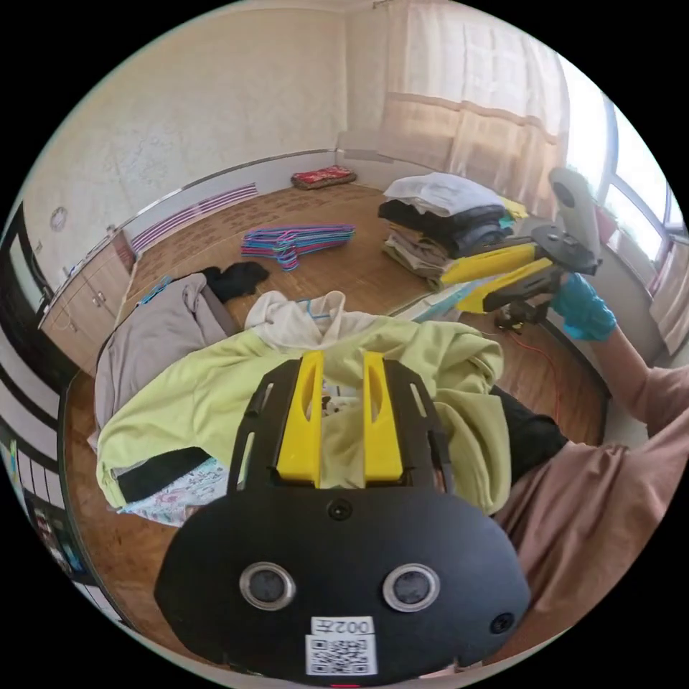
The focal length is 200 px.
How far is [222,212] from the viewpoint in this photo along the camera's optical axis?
4.255 feet

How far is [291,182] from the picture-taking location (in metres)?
1.563

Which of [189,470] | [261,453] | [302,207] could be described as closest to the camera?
[261,453]

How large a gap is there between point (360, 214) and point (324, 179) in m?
0.928

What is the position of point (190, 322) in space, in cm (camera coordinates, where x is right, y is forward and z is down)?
(-42.0, 44.3, -7.2)

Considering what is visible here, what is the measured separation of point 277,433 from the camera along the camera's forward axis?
71 mm

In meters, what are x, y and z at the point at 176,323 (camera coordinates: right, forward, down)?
(-0.504, 0.466, -0.077)

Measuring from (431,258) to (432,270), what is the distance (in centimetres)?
3.9

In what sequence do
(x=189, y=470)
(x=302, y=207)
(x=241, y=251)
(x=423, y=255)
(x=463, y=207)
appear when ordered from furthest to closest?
(x=302, y=207) → (x=241, y=251) → (x=423, y=255) → (x=463, y=207) → (x=189, y=470)

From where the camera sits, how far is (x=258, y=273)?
596mm

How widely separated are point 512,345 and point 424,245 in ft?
3.493

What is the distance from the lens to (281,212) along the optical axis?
1093 mm

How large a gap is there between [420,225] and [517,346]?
1.162 meters

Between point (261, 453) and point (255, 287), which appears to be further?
point (255, 287)

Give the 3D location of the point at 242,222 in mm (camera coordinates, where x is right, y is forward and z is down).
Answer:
(-671, 1048, -812)

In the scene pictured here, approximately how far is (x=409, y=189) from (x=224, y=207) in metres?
1.753

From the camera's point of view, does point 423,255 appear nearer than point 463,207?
No

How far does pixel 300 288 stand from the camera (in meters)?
0.593

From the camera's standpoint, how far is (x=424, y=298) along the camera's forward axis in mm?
565

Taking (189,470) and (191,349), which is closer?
(189,470)

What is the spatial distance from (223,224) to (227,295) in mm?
1005

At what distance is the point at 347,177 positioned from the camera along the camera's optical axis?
1.535 metres

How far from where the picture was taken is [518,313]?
119.5cm
